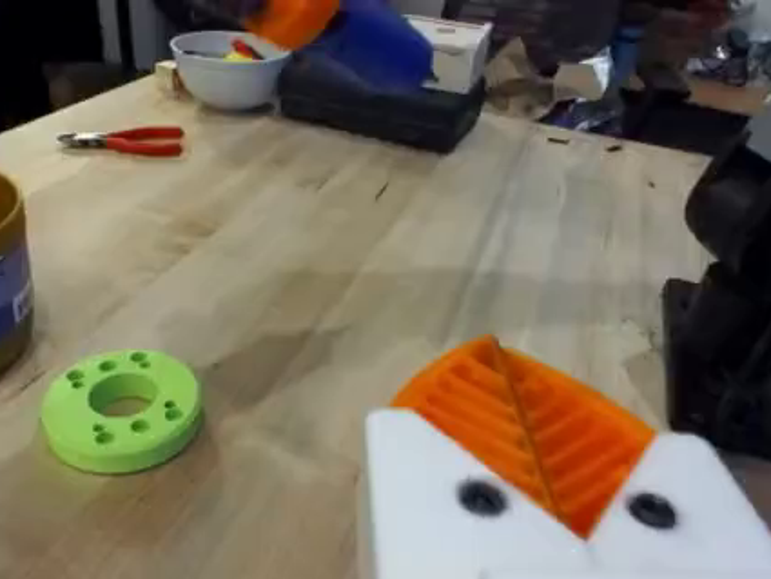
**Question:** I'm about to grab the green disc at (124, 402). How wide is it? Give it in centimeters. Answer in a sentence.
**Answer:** The width across the green disc at (124, 402) works out to 8.6 centimeters.

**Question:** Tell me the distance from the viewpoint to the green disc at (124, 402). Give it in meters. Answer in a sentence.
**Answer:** Looking through the camera, the green disc at (124, 402) is about 0.400 meters away.

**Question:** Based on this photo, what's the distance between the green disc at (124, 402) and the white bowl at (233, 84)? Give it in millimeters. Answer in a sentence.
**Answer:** The distance separating the green disc at (124, 402) and the white bowl at (233, 84) is roughly 530 millimeters.

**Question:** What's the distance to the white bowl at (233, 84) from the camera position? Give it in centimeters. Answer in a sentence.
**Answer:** The distance from the camera to the white bowl at (233, 84) is 80.3 centimeters.

